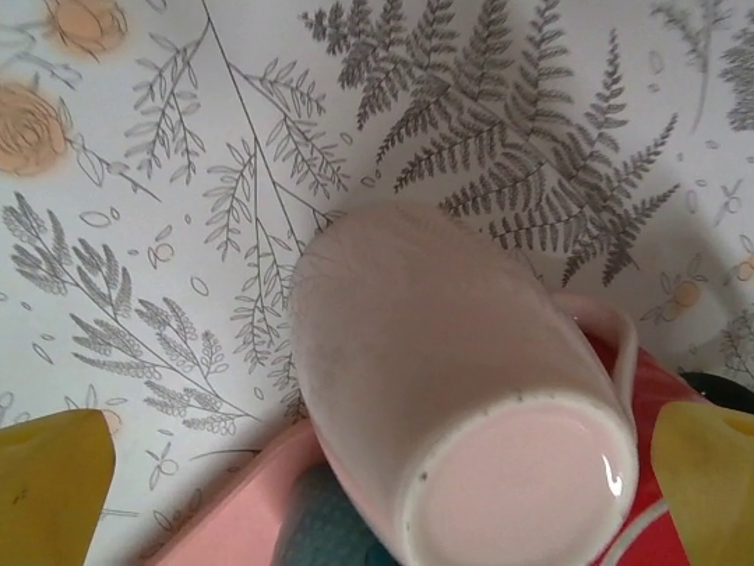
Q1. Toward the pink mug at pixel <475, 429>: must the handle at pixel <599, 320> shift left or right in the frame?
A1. left

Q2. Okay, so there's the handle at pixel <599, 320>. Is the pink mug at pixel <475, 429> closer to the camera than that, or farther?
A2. closer

